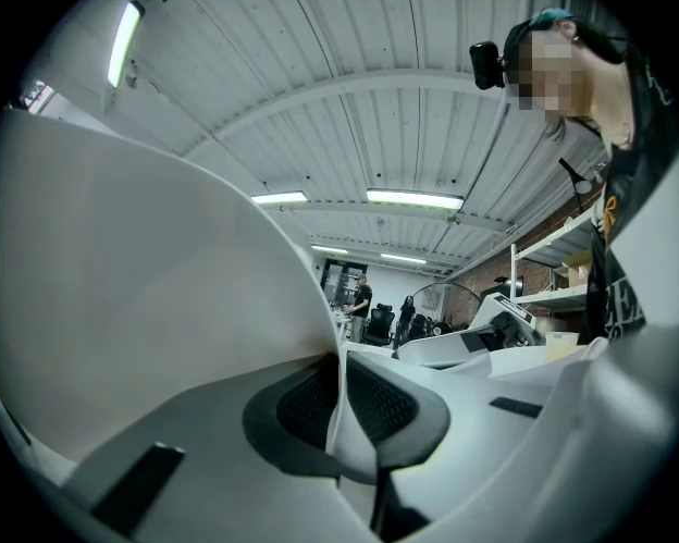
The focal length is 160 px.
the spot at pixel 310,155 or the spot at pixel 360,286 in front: spot at pixel 310,155
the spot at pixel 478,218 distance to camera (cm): 227
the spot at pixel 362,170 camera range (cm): 222
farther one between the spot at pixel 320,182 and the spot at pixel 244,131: spot at pixel 320,182
